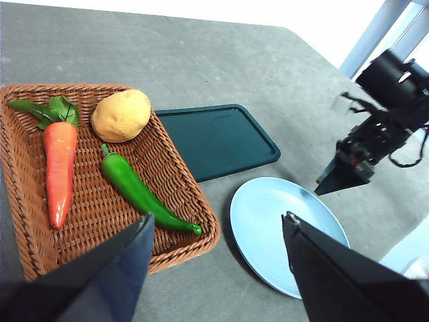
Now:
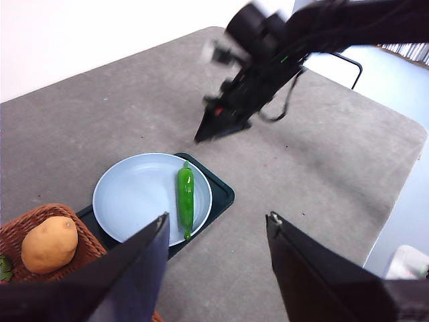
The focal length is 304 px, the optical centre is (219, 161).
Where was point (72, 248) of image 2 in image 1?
[142, 123]
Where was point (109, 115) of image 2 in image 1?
[182, 55]
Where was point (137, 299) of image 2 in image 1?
on the gripper
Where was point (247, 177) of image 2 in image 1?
[293, 147]
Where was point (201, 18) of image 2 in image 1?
[278, 16]
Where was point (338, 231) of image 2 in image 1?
[368, 220]
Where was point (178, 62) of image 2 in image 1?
[249, 41]
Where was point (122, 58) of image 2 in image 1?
[202, 19]
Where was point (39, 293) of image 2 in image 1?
on the gripper
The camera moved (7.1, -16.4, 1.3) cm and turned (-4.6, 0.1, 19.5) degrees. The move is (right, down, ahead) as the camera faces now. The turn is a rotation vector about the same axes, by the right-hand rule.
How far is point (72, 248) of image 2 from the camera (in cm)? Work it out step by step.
In image 1: (142, 123)
Lens distortion: small
Corrected for the turn = (142, 123) rotated by (4.6, -0.1, -19.5) degrees = (128, 127)
Disparity in y = 127 - 248 = -121 px
Pixels from centre = 127 - 161 = -34 px
Depth = (focal length * move down - pixels from centre * move ahead) / disparity = (304 * (-16.4) - (-34) * 1.3) / (-121) = (-4985.6 - (-44.2)) / (-121) = -4941.4 / (-121) = 40.8 cm
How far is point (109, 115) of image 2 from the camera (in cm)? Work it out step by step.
In image 1: (182, 55)
Lens distortion: small
Corrected for the turn = (182, 55) rotated by (4.6, -0.1, -19.5) degrees = (142, 47)
Disparity in y = 47 - 115 = -68 px
Pixels from centre = 47 - 161 = -114 px
Depth = (focal length * move down - pixels from centre * move ahead) / disparity = (304 * (-16.4) - (-114) * 1.3) / (-68) = (-4985.6 - (-148.2)) / (-68) = -4837.4 / (-68) = 71.1 cm
